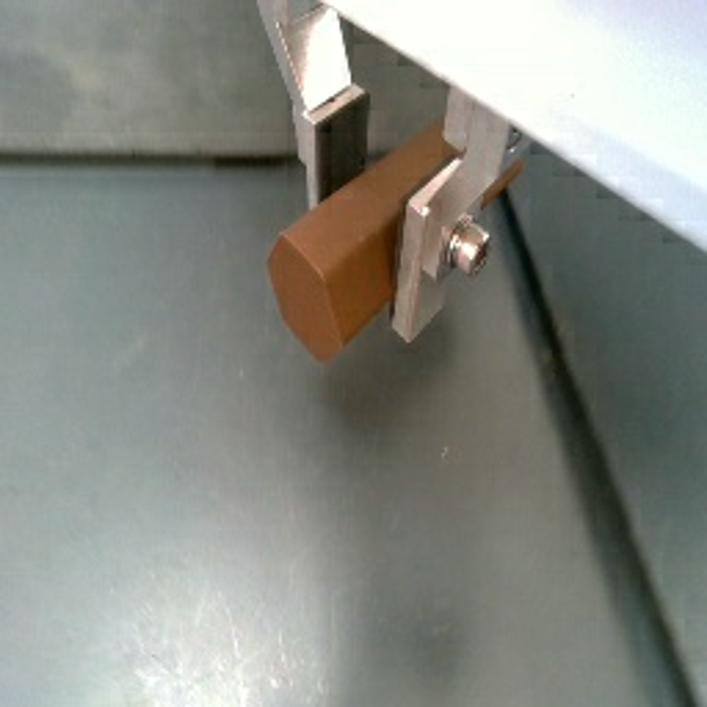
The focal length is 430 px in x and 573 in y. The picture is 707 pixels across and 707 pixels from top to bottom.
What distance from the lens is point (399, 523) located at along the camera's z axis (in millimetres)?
149

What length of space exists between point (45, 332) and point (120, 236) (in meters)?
0.049

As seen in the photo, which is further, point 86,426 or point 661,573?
point 86,426

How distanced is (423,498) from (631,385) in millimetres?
80

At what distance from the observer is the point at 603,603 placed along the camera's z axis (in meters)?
0.140

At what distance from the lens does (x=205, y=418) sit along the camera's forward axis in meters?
0.163

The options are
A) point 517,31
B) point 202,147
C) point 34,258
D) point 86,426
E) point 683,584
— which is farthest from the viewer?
point 202,147

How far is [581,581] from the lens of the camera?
0.143m

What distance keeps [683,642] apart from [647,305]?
0.085 m

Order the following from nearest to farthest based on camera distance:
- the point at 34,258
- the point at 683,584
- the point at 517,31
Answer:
the point at 517,31 → the point at 683,584 → the point at 34,258

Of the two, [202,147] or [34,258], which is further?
[202,147]

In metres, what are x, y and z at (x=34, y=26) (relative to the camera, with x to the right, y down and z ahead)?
(-0.152, -0.121, 0.210)

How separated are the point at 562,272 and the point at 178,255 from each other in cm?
17.3

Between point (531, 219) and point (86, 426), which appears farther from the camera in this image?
point (531, 219)

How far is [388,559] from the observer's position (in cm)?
14.3

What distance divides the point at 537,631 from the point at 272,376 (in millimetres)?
114

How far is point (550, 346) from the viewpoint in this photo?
0.187 meters

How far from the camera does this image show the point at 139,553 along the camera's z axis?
0.139m

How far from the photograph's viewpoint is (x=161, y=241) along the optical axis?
205 mm

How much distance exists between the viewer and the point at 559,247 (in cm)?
19.1

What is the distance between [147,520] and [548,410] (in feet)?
0.501

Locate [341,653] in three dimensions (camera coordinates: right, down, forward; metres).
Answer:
(-0.001, 0.067, 0.129)

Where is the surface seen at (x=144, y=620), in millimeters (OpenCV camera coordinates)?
(-61, 60, 131)
